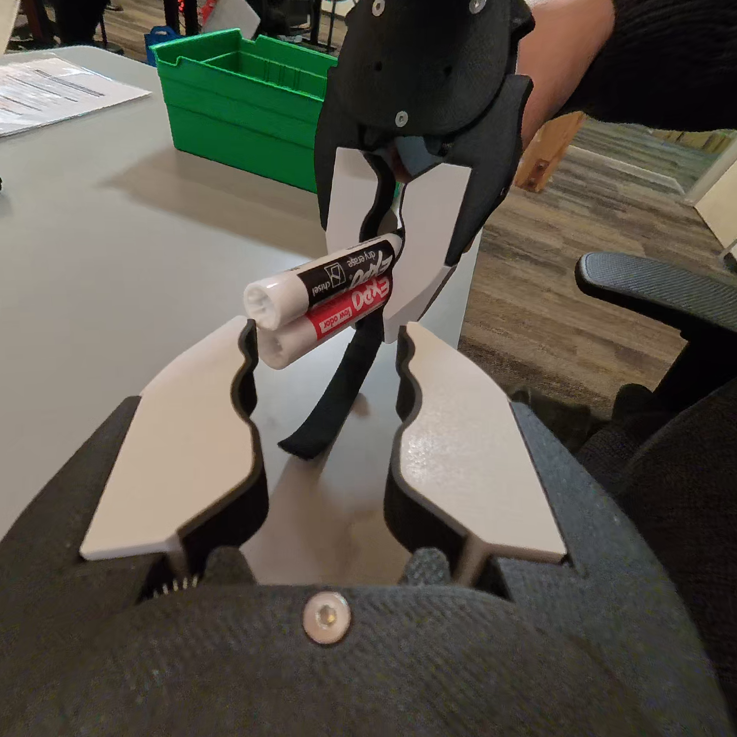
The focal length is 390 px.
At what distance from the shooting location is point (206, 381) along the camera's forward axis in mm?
94

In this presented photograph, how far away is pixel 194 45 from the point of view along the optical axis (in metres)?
0.43

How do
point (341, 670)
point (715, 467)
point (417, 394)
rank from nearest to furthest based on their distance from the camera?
point (341, 670)
point (417, 394)
point (715, 467)

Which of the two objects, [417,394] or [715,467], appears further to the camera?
[715,467]

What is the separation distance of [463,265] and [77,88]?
23.22 inches

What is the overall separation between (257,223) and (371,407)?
243 millimetres

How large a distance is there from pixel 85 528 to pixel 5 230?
37.3cm

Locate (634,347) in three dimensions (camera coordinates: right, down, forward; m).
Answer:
(1.092, -0.094, 1.741)

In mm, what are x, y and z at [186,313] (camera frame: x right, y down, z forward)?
(-142, -43, 287)

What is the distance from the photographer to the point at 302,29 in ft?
11.31

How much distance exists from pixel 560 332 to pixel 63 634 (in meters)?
1.83

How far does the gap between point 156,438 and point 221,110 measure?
0.46 metres

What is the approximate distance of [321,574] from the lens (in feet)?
0.66

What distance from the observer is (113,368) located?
0.24m

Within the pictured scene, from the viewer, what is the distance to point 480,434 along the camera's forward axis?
0.282 ft

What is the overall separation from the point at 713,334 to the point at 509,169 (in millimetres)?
349

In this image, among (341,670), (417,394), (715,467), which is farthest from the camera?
(715,467)

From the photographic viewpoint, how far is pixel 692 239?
8.986ft

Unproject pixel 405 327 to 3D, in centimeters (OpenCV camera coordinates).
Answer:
(1.0, -1.3, 12.2)

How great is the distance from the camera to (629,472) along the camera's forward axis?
310mm

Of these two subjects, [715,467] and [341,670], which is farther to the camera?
[715,467]

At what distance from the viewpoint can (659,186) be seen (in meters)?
3.47
